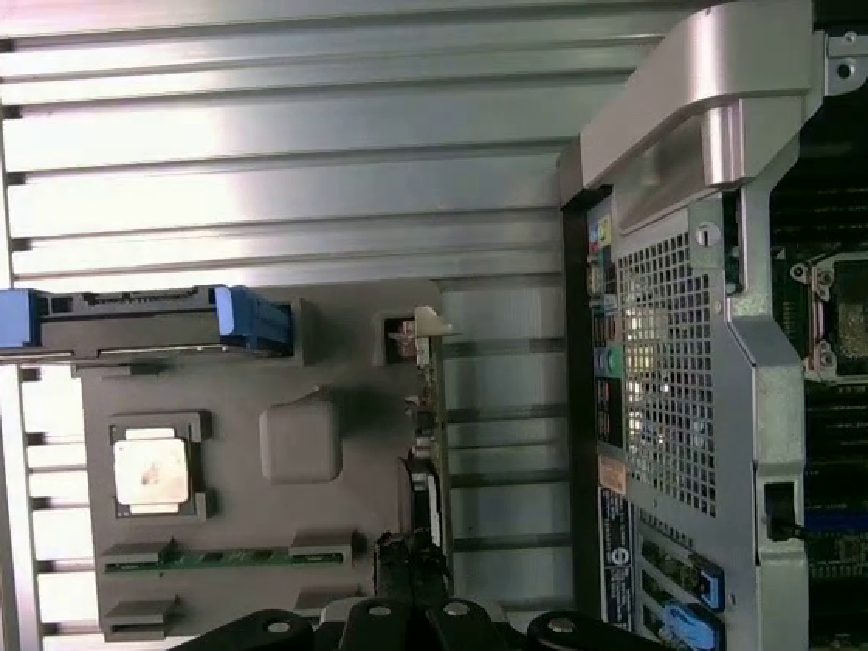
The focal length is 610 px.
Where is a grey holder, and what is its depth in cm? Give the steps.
Pixel: (303, 442)
Endpoints: (298, 400), (303, 482)
Span in pixels = √((303 − 298)² + (482 − 400)²) = 82 px
Real span ≈ 3.0 cm
Distance = focal length × real span / span in pixels = 610 × 3.0 / 82 = 22.3 cm
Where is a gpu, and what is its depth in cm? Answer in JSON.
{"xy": [420, 464], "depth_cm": 30.0}
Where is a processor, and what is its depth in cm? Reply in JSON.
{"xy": [149, 464], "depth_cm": 35.2}
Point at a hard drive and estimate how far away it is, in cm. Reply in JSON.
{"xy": [130, 321], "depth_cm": 21.5}
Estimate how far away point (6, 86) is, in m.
0.369
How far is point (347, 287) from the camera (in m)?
0.364
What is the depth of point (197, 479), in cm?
36.2
